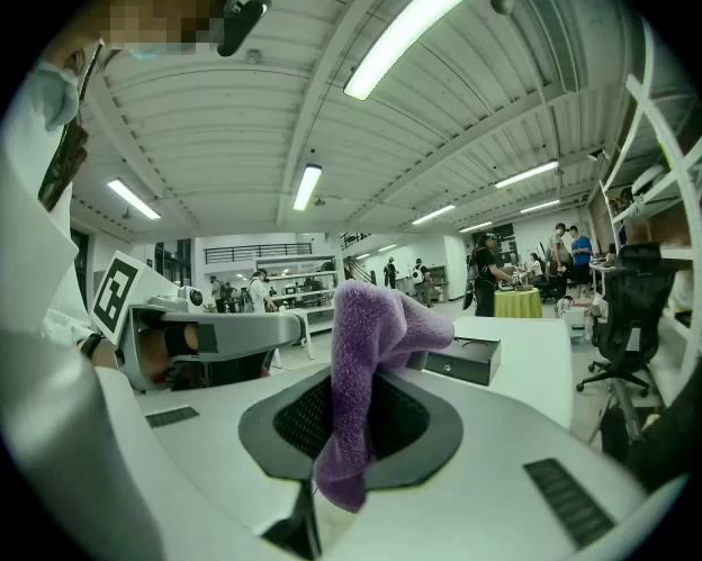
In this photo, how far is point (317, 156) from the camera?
6.883ft

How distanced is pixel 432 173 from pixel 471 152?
0.82m

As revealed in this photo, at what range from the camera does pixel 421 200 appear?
3.87m

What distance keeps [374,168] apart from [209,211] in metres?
3.41

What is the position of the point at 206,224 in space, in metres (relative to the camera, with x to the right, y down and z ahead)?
(-3.576, -1.374, 3.362)

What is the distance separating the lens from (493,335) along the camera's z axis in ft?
2.07

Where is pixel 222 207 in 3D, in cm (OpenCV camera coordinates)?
(-263.6, -148.1, 284.0)

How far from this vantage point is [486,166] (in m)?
2.32

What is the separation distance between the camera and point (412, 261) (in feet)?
17.86

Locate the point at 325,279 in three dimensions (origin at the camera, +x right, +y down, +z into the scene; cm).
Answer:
(-68.7, -3.0, 456.8)

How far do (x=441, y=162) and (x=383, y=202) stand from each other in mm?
1546

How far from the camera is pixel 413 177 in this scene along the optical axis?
8.305 feet

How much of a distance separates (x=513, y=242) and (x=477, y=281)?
4.79m

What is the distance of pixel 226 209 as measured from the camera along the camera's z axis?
2.97m

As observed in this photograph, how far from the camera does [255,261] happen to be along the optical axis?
3.45 metres

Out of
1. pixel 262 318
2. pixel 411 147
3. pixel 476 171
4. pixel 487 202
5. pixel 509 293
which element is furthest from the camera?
pixel 487 202

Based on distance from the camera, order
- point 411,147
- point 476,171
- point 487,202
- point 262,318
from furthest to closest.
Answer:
1. point 487,202
2. point 476,171
3. point 411,147
4. point 262,318

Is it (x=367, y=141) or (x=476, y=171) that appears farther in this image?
(x=476, y=171)

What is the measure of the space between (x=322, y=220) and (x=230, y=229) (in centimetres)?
241.6

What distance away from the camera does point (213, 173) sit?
186.9 centimetres

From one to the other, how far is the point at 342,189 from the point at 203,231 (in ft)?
11.52

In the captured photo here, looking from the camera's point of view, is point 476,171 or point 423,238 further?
point 423,238

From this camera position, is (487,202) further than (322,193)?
Yes
